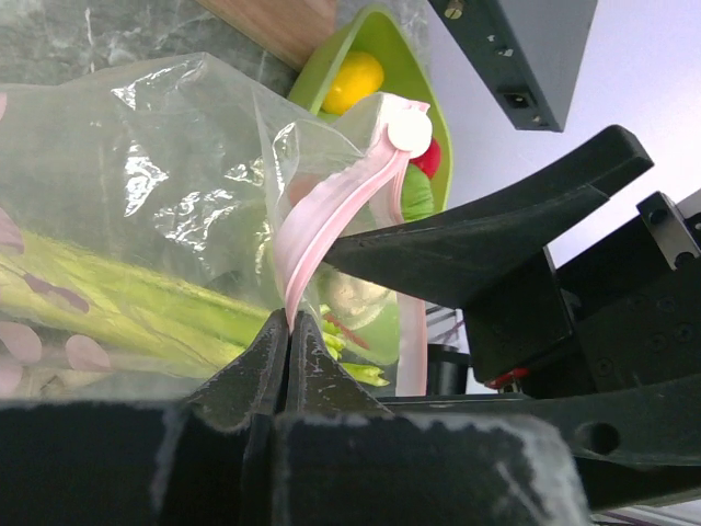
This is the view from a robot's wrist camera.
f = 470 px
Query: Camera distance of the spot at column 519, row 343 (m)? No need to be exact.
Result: around 0.19 m
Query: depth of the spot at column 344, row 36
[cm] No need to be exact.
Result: around 46 cm
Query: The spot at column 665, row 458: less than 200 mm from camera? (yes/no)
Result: yes
